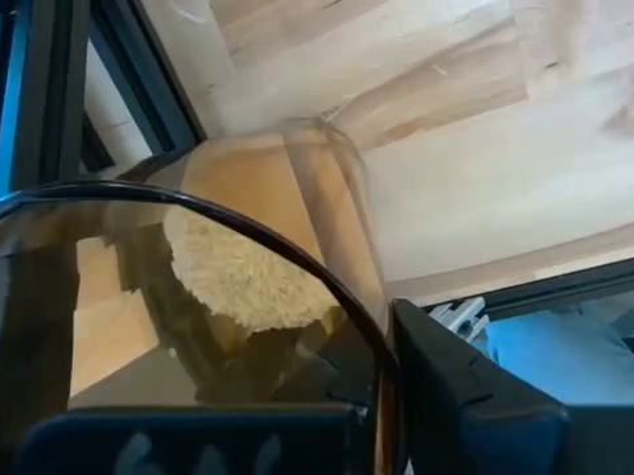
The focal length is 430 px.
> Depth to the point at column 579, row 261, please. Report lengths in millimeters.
The depth is 221 millimeters.
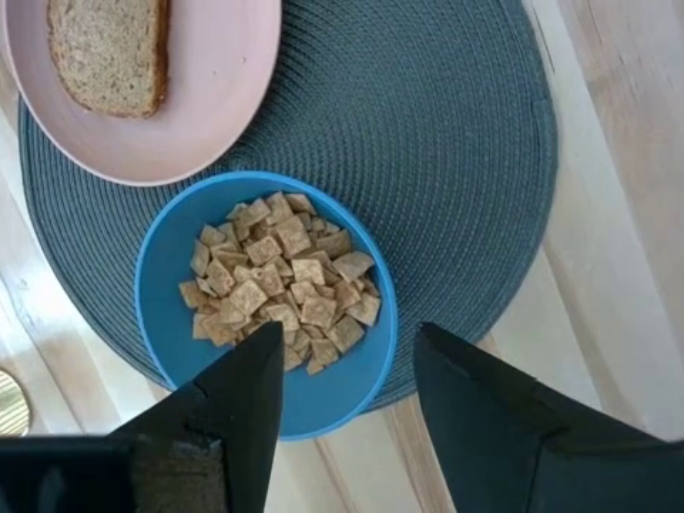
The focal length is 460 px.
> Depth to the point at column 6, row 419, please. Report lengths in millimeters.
The depth is 400 millimeters.
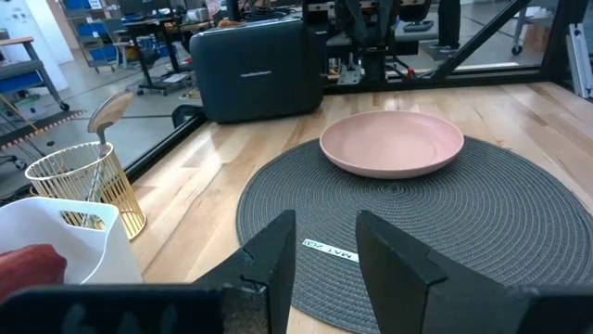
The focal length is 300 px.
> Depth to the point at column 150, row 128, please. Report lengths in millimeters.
The depth is 3099 millimeters.
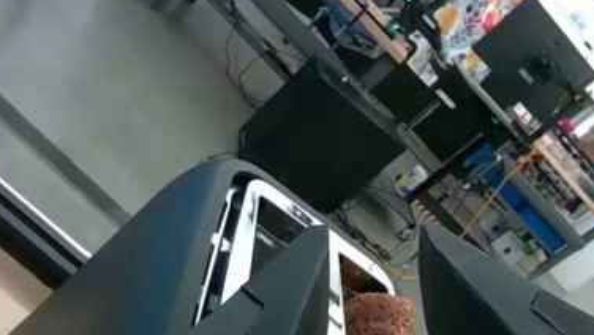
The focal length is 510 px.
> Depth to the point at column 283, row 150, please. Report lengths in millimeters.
The depth is 2315 millimeters.
